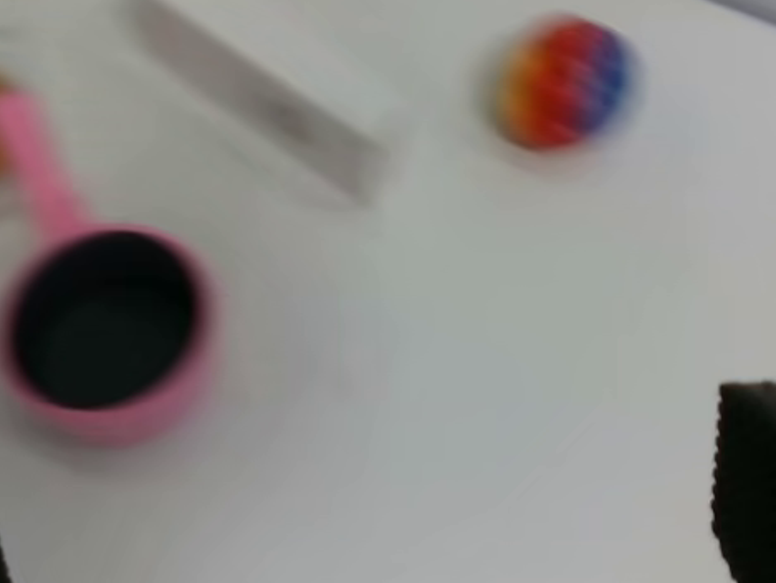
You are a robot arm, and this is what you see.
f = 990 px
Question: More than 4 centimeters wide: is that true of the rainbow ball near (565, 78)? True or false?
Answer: true

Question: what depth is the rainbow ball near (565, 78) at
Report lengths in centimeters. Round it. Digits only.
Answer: 47

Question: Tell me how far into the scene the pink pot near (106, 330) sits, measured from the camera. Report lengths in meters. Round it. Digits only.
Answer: 0.43

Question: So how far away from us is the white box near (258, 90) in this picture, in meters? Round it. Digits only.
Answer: 0.46

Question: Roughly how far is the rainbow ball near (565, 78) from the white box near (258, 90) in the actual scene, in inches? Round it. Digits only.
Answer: 6

